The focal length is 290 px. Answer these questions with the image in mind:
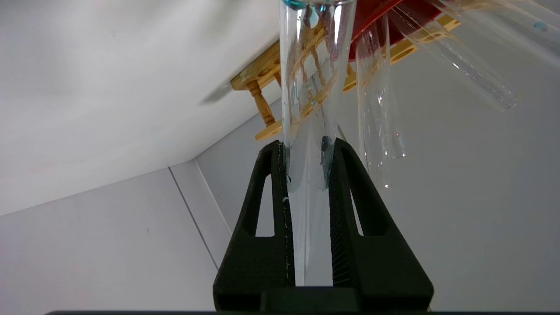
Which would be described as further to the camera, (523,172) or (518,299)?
(518,299)

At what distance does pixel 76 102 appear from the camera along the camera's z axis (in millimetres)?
251

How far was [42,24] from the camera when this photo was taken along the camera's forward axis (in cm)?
15.9

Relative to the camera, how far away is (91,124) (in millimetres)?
304

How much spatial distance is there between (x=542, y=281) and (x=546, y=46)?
0.34m

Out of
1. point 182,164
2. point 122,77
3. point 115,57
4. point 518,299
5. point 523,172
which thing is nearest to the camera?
point 115,57

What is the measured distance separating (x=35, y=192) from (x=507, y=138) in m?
0.71

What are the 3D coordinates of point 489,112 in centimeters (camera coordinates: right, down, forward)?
(30.7, -7.3, 41.8)

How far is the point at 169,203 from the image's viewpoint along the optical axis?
26.51 inches

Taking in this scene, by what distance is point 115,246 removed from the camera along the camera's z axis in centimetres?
55.4

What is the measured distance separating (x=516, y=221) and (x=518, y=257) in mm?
61

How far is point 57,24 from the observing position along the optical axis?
0.16 metres

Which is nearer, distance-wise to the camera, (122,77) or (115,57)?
(115,57)

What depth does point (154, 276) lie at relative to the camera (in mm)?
587

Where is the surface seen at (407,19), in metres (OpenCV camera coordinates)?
(0.082, -0.093, 0.185)

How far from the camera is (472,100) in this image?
426mm

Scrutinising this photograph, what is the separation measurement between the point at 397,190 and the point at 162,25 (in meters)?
0.45

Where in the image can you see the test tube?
(312, 87)
